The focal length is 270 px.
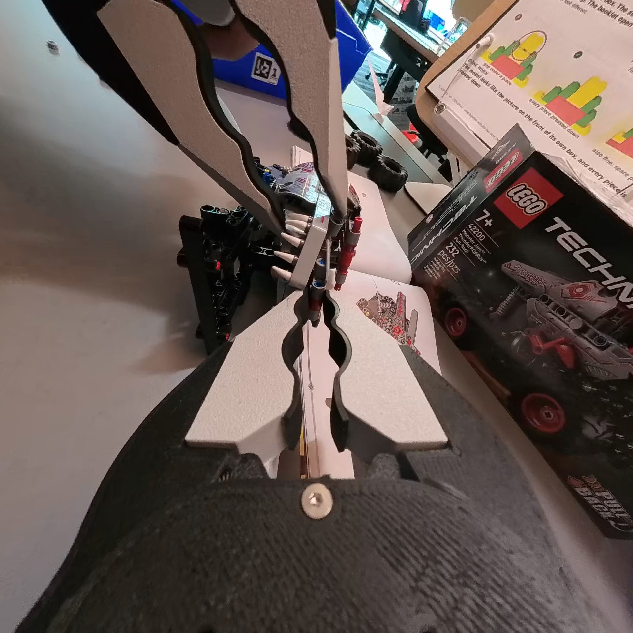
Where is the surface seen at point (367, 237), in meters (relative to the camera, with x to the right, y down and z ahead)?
(0.057, -0.087, 0.293)

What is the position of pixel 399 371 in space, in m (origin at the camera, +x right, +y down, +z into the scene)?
(0.026, 0.017, 0.083)

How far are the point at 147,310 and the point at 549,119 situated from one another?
41.1cm

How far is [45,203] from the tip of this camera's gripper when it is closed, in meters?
0.182

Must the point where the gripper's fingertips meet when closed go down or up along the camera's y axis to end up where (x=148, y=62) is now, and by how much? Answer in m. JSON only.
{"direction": "up", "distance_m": 0.078}

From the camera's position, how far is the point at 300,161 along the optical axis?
0.328 meters

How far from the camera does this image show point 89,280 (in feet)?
0.508

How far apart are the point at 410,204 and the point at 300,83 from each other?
0.342 meters

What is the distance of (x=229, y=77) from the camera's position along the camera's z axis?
14.36 inches

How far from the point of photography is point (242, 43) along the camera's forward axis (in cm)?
13.7

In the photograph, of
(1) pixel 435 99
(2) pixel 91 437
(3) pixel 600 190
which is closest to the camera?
(2) pixel 91 437

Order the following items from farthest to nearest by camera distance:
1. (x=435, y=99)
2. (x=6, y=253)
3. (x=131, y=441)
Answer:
(x=435, y=99) → (x=6, y=253) → (x=131, y=441)

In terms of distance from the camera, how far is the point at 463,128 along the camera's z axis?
301 millimetres

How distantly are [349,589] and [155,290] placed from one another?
176 millimetres

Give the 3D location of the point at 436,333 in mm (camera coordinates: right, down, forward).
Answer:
(116, 16, 257)

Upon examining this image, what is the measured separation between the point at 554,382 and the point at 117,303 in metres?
0.309

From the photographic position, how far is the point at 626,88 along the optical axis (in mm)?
245

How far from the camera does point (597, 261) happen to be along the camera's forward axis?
0.170m

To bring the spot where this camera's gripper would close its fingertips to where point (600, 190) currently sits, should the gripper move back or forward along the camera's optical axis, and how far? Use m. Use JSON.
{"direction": "forward", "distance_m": 0.037}

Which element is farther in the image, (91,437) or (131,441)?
(91,437)

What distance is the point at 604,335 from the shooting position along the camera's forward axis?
0.176 m

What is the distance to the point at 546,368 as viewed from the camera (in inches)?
8.13

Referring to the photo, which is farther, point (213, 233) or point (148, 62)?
point (213, 233)

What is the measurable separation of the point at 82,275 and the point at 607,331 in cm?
33.0

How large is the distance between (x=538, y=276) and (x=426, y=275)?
8.9 cm

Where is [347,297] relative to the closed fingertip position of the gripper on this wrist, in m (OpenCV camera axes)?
(0.026, -0.001, 0.070)
